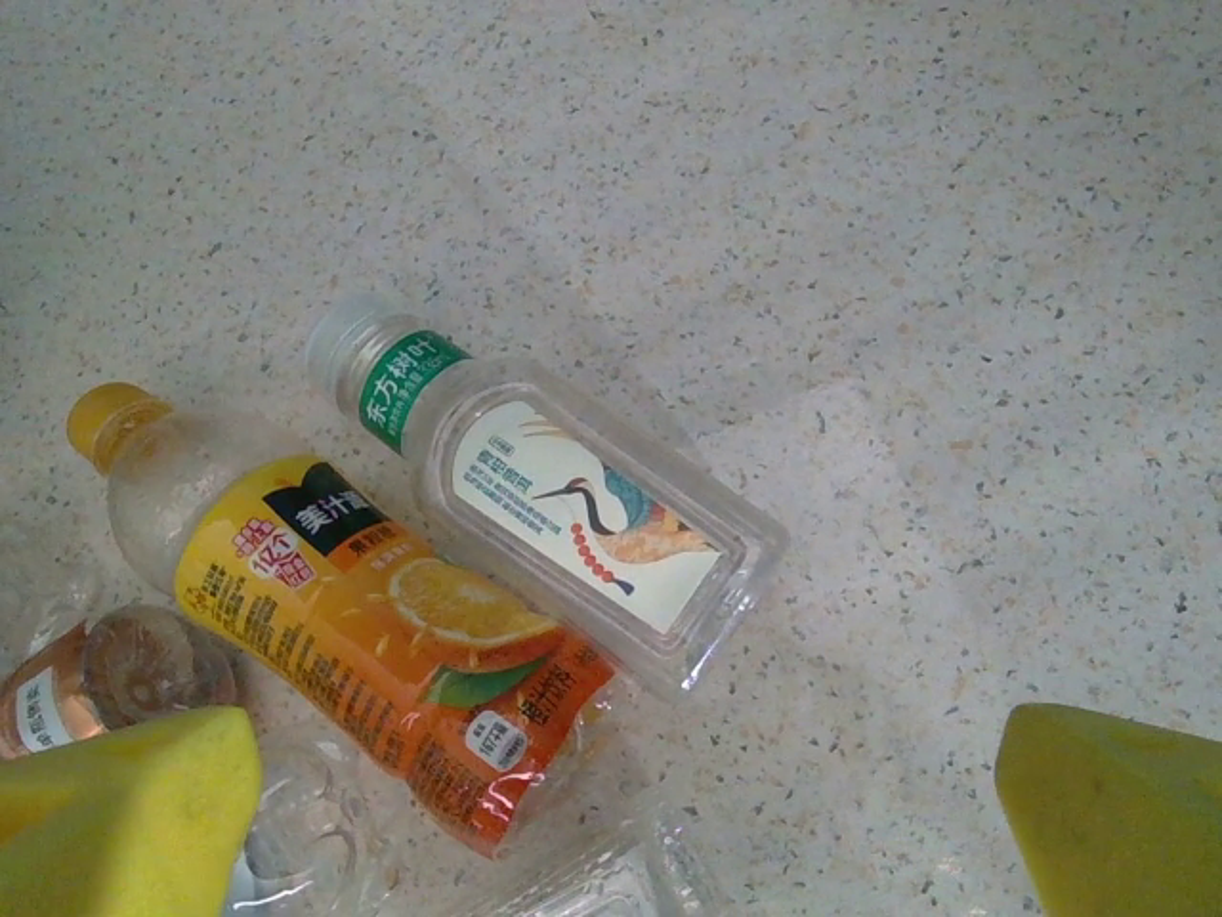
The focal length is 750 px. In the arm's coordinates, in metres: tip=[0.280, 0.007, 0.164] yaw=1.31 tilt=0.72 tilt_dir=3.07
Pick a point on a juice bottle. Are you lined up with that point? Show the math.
Juice bottle: at (461, 686)
Going straight down, the gripper lands at: (687, 699)
Offset right in the picture ≈ -0.057 m
Offset up in the picture ≈ 0.003 m
Picture right, in the arm's axes = (cos(yaw), sin(yaw)) = (cos(1.31), sin(1.31)) = (0.258, 0.966)
Picture up, in the arm's axes = (-sin(yaw), cos(yaw)) = (-0.966, 0.258)
Move = offset right × picture right + offset up × picture up = -0.057 × (0.258, 0.966) + 0.003 × (-0.966, 0.258) = (-0.018, -0.054) m
New position = tip + move = (0.280, 0.007) + (-0.018, -0.054) = (0.262, -0.047) m
Length of the move = √((-0.018)² + (-0.054)²) = 0.057 m
Lined up (within 0.02 m)? 0.057 ≥ 0.02, so no
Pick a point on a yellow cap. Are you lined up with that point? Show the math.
Yellow cap: at (111, 409)
Going straight down, the gripper lands at: (687, 699)
Offset right in the picture ≈ -0.189 m
Offset up in the picture ≈ 0.090 m
Picture right, in the arm's axes = (cos(yaw), sin(yaw)) = (cos(1.31), sin(1.31)) = (0.258, 0.966)
Picture up, in the arm's axes = (-sin(yaw), cos(yaw)) = (-0.966, 0.258)
Move = offset right × picture right + offset up × picture up = -0.189 × (0.258, 0.966) + 0.090 × (-0.966, 0.258) = (-0.136, -0.159) m
New position = tip + move = (0.280, 0.007) + (-0.136, -0.159) = (0.144, -0.152) m
Length of the move = √((-0.136)² + (-0.159)²) = 0.209 m
Lined up (within 0.02 m)? 0.209 ≥ 0.02, so no
